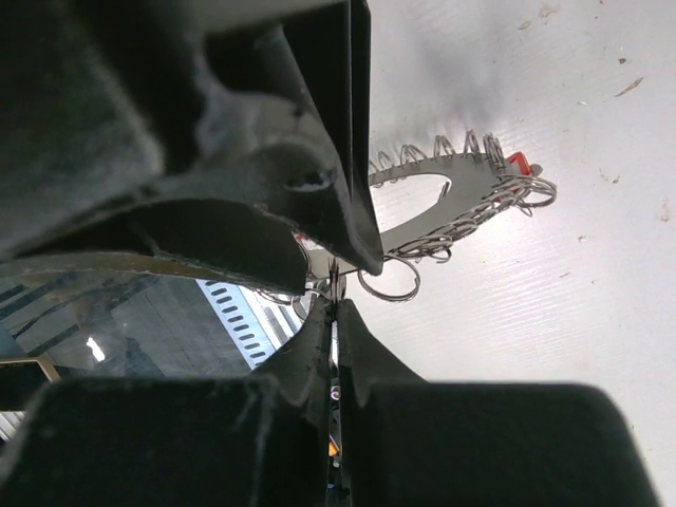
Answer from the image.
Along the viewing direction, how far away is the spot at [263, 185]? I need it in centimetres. 6.3 cm.
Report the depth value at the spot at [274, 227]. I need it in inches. 5.2 in.
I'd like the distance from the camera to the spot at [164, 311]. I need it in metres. 0.409 m.
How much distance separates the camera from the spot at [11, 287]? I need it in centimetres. 44.5 cm.
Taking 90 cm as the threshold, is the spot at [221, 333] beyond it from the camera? No.
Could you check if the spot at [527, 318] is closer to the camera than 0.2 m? No.
